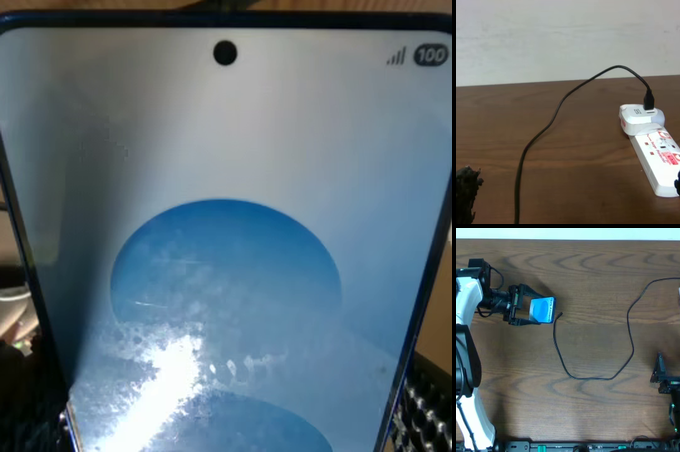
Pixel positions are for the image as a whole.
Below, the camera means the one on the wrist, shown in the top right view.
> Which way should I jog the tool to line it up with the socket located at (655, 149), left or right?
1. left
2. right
2
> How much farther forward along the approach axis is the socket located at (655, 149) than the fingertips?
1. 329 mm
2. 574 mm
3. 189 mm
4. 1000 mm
3
